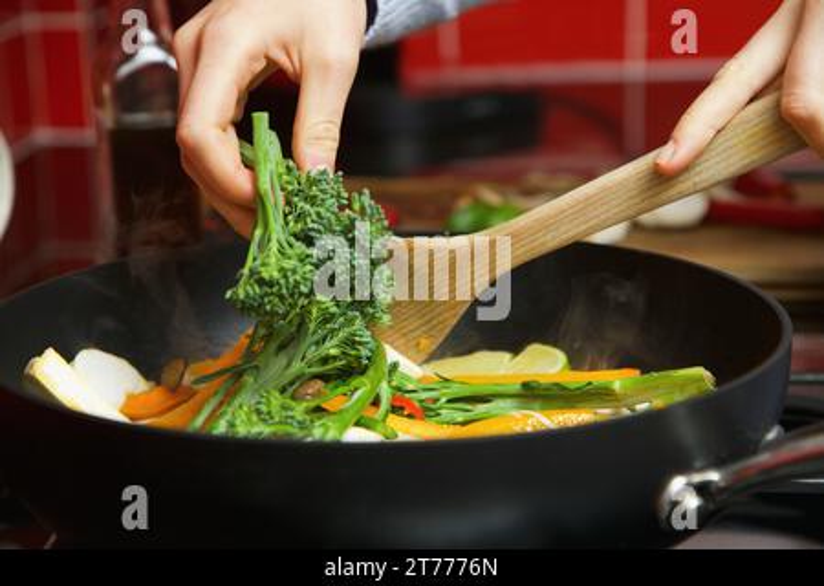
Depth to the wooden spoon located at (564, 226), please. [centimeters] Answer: ~82.9 centimeters.
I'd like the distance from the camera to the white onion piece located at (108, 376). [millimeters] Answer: ~835 millimeters.
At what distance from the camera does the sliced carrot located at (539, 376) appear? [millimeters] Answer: ~839 millimeters.
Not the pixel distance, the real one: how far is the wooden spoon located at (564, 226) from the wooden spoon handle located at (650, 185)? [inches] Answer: ~1.5 inches.
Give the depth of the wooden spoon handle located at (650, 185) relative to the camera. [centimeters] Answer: ~81.8 centimeters.
